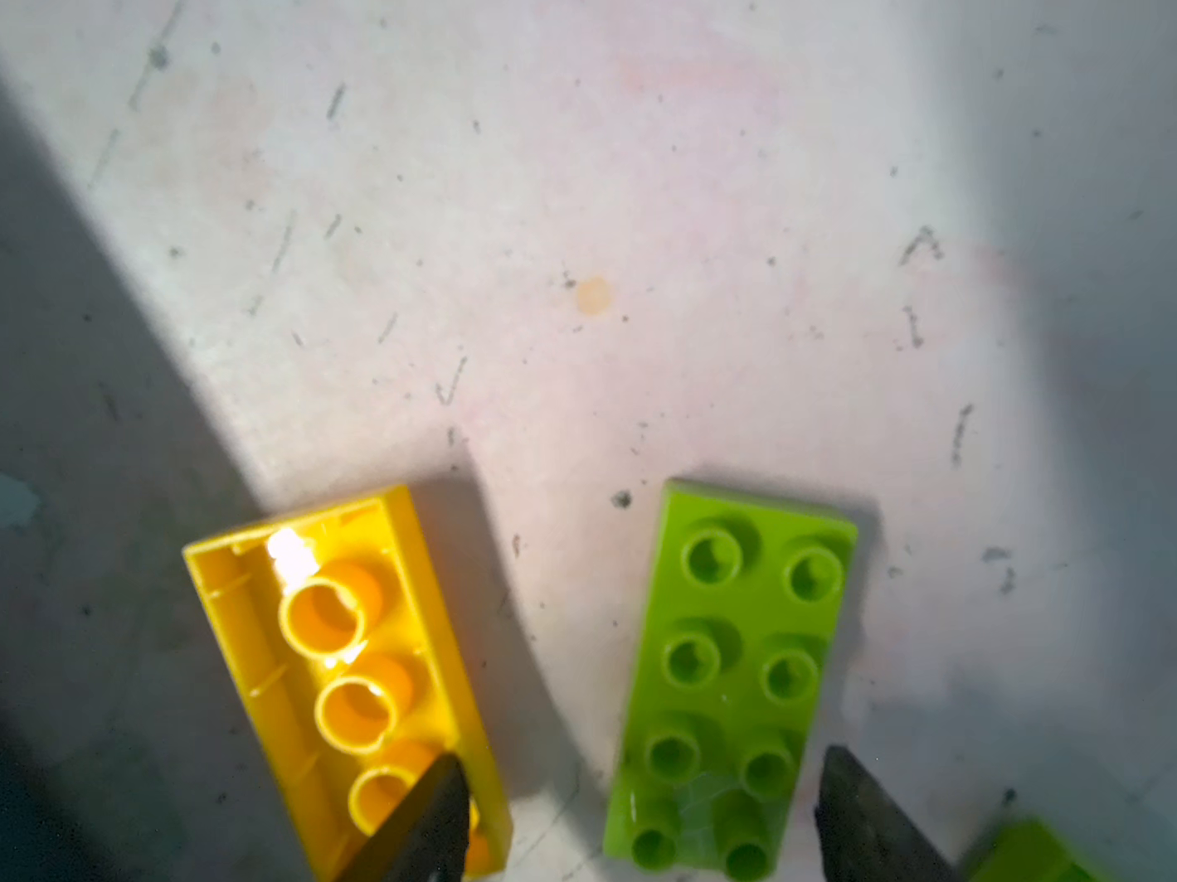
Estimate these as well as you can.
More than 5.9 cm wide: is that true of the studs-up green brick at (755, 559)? no
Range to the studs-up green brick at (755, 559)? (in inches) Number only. 3.6
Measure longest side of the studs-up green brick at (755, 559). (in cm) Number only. 6.2
